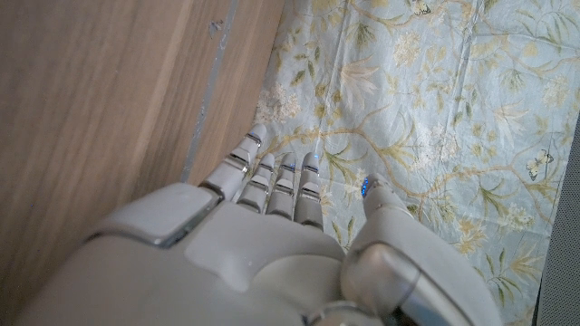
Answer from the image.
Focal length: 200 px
**Question:** distance the spot at column 395, row 170 and the spot at column 57, row 81
Give it in mm.
**Answer:** 560 mm.

**Question:** How far would I have to move to get from the spot at column 296, row 40 to the spot at column 341, row 196 in a straight line? Give it in mm.
**Answer:** 382 mm.

**Question:** Determine whether the spot at column 57, row 81 or the spot at column 296, row 40 is closer to the camera.
**Answer:** The spot at column 57, row 81.

**Question:** So how far away from us is the spot at column 371, row 35 in this picture? Give it in mm.
**Answer:** 493 mm.

**Question:** Estimate the camera's range to the spot at column 395, row 170. Give it in mm.
**Answer:** 512 mm.

